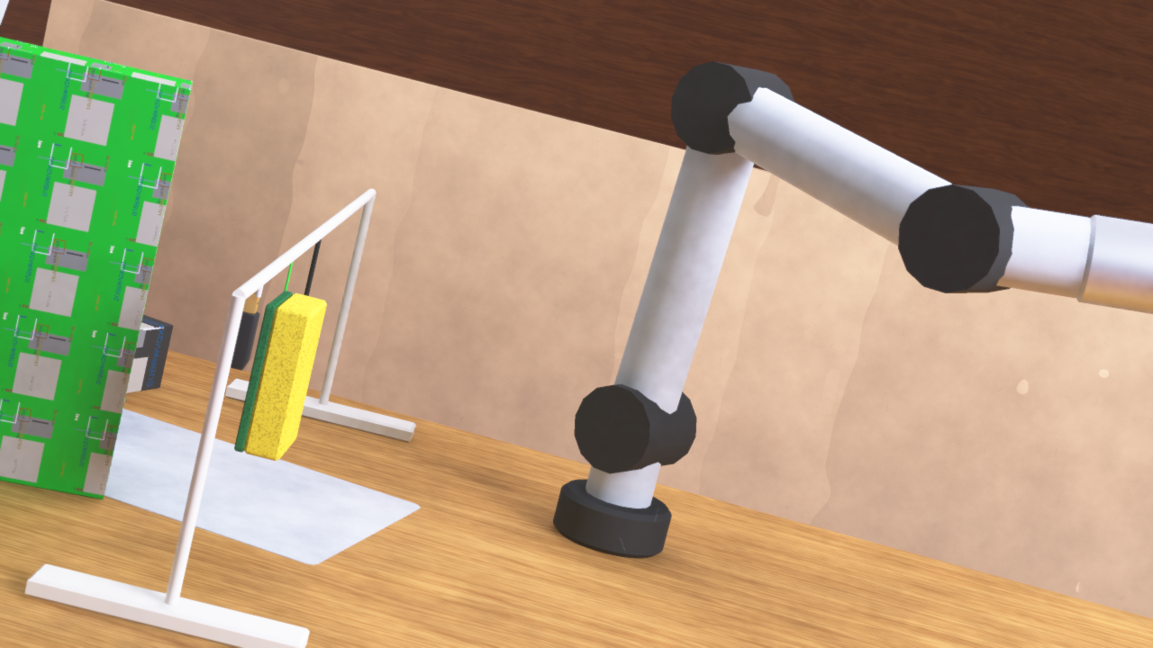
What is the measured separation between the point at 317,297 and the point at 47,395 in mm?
712

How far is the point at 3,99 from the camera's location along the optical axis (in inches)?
50.86

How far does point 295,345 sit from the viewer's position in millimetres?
1262

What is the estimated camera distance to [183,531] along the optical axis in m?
1.16

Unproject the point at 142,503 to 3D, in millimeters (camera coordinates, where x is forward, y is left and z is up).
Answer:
(1371, 293, -122)

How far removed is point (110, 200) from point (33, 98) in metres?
0.08

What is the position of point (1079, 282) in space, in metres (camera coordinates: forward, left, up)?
(1.250, -0.310, 0.026)

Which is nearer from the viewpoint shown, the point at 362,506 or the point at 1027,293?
the point at 362,506

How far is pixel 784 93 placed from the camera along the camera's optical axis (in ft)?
4.94

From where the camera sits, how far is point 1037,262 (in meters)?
1.25

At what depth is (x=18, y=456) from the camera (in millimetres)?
1342

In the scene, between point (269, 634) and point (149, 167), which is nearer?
point (269, 634)

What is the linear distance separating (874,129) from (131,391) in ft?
13.37

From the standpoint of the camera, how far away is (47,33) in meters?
2.04

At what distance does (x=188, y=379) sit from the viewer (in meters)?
1.74

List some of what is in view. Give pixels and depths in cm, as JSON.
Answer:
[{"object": "plug", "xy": [246, 333], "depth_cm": 120.7}]

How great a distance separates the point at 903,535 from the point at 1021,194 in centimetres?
395.1

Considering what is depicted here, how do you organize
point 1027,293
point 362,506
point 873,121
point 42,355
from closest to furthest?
point 42,355, point 362,506, point 1027,293, point 873,121
